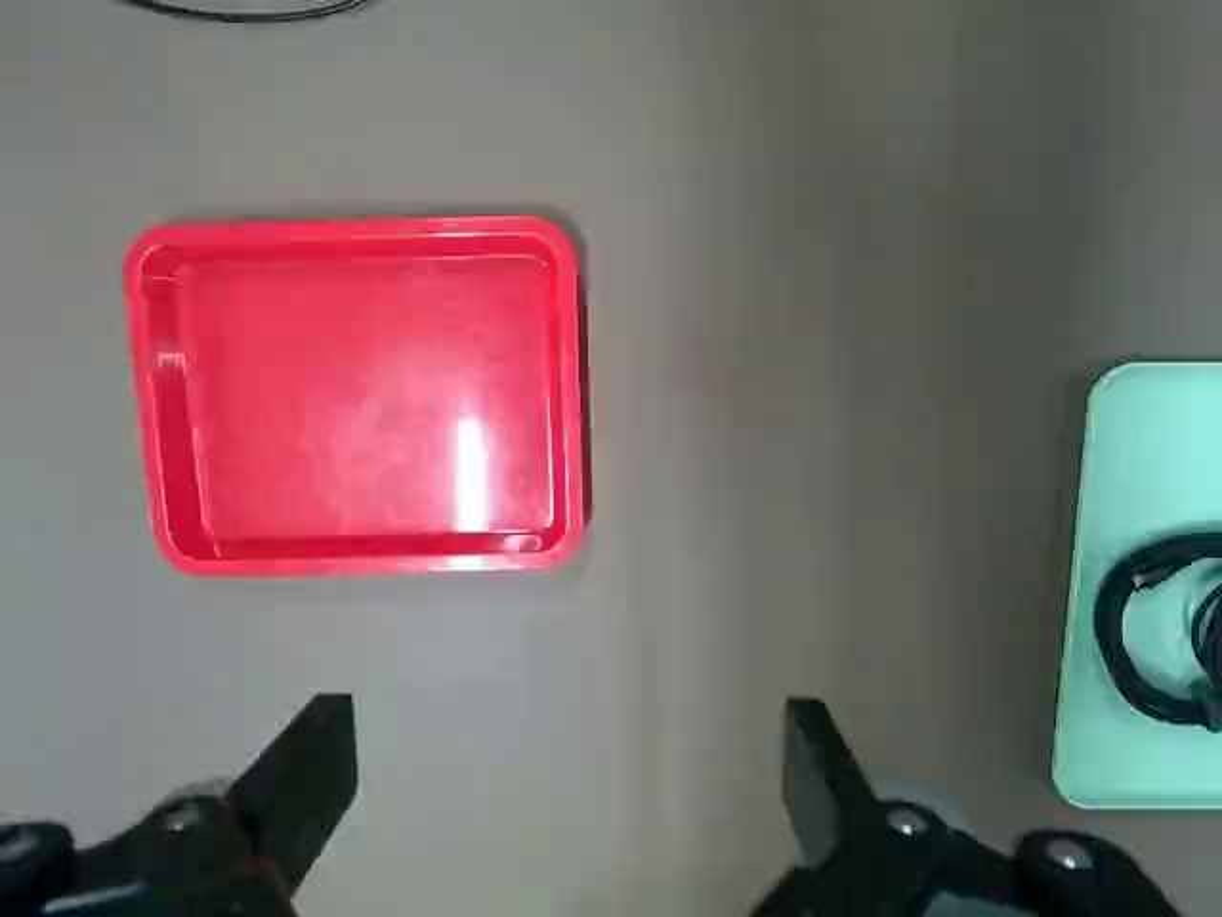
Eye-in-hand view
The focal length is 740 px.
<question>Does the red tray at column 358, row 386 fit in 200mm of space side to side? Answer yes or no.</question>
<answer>no</answer>
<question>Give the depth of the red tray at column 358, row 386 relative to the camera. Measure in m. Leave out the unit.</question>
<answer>0.589</answer>
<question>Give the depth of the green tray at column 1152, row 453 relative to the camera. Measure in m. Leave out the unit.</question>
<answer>0.598</answer>
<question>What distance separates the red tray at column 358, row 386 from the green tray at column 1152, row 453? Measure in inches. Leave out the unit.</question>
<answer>25.4</answer>
